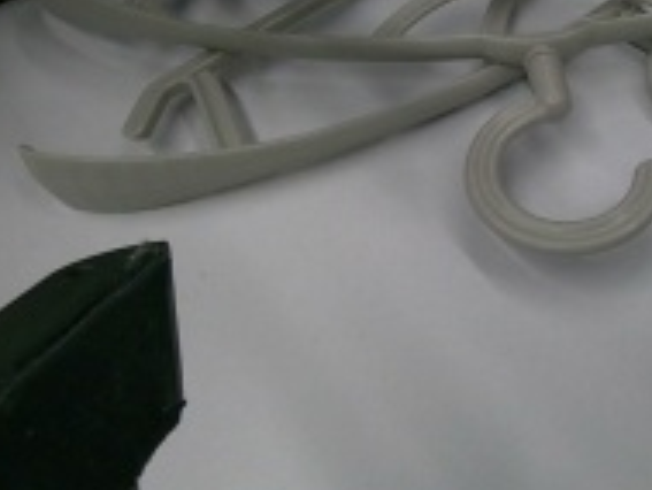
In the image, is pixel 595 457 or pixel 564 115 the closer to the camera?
pixel 595 457

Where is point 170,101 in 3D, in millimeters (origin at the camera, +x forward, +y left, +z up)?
(301, 58, 55)

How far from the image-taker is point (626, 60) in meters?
0.278

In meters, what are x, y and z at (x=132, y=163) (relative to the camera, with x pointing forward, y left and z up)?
(0.268, 0.063, 0.028)

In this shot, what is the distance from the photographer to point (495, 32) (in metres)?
0.294

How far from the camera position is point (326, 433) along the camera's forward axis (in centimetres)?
21.5

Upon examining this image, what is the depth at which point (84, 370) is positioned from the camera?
0.077 meters

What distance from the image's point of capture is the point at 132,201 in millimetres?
276

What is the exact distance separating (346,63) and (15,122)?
13.1 cm

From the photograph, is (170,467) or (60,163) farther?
(60,163)

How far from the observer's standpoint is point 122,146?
30.0 cm

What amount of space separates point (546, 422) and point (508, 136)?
0.100 metres

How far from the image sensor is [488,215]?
0.234 meters

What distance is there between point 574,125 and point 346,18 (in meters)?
0.114

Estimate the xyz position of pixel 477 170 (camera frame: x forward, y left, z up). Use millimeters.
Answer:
(244, -51, 25)

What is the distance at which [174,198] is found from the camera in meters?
0.275

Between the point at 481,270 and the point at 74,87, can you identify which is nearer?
the point at 481,270

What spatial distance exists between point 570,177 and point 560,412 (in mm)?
87

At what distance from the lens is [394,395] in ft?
0.713

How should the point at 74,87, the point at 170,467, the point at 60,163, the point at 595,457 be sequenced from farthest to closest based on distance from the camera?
the point at 74,87 → the point at 60,163 → the point at 170,467 → the point at 595,457

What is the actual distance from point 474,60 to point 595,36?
49mm

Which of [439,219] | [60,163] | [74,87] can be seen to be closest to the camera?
[439,219]

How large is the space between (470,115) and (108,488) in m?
0.220
